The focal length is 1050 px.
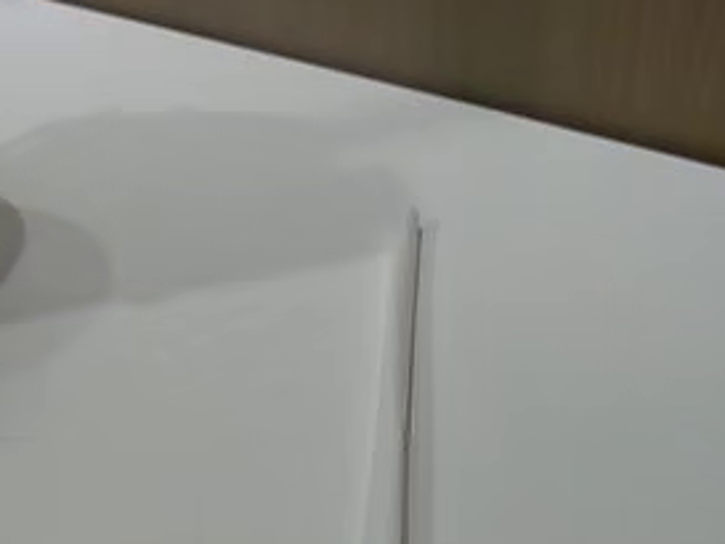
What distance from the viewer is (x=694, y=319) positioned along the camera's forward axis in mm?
319

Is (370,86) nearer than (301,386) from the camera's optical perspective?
No

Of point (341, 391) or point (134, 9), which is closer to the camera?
point (341, 391)

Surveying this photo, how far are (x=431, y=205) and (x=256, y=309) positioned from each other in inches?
2.98

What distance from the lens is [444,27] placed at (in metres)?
0.395

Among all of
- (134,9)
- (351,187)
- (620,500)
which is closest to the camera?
(620,500)

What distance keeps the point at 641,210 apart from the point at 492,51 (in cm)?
8.3

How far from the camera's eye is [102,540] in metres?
0.262

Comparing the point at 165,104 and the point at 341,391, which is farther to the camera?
the point at 165,104

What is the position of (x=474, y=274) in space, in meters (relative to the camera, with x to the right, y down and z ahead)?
(0.035, 0.002, 0.336)

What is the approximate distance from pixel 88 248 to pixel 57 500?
0.108 m

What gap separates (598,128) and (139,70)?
18.5 cm

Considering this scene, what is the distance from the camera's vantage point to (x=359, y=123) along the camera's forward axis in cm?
40.5

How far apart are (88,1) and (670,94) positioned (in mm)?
255

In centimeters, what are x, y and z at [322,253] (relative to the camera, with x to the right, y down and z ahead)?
(-1.3, -0.5, 34.8)

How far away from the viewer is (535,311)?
0.323m

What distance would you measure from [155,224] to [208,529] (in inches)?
5.20

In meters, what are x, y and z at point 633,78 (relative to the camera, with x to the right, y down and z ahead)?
(0.092, -0.065, 0.372)

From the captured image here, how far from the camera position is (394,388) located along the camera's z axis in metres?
0.299

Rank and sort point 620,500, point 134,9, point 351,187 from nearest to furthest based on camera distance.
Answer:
point 620,500, point 351,187, point 134,9

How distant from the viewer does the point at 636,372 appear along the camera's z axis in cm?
30.4

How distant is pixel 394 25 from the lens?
40.5 cm

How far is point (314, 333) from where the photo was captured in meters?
0.318
